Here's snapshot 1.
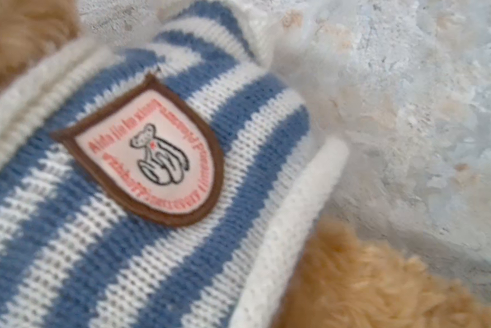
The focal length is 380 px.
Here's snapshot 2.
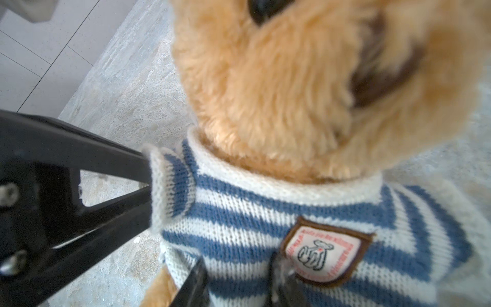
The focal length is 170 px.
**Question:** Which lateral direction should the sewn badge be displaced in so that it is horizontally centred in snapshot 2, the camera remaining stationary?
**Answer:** left

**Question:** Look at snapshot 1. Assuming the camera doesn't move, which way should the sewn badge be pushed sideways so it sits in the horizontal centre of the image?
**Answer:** right

